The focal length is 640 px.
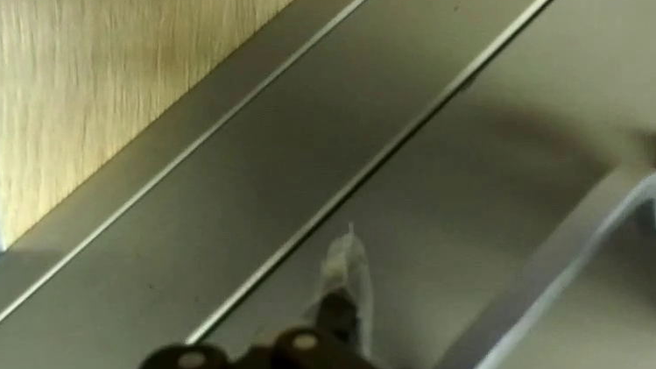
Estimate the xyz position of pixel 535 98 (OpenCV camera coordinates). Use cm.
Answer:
(7.6, -3.1, 23.0)

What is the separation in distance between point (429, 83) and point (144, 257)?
0.439 feet

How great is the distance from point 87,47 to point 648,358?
0.264m

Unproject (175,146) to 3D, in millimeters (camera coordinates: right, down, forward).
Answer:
(-69, -17, 308)

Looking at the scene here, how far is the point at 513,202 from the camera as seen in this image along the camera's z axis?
0.206 meters

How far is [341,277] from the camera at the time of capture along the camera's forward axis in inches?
5.62

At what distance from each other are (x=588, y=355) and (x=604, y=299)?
0.017 meters

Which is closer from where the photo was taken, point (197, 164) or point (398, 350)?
point (398, 350)

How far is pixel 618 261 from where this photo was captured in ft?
0.577

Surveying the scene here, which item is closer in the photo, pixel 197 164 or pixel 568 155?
pixel 568 155

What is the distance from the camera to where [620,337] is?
16.3 cm

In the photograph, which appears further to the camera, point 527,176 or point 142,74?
point 142,74

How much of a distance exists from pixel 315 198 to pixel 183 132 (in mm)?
97

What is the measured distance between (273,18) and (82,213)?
0.438 feet

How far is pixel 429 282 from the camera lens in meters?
0.200

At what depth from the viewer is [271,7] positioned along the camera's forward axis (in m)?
0.341

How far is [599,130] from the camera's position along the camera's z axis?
0.685ft

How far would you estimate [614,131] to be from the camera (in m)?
0.206

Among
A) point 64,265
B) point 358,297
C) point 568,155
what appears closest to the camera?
point 358,297

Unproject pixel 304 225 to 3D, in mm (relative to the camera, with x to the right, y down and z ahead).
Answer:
(-8, 15, 238)

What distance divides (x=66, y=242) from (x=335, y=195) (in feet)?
0.432

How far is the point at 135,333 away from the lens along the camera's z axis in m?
0.241

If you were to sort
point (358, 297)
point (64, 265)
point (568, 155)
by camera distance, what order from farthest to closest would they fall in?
point (64, 265)
point (568, 155)
point (358, 297)
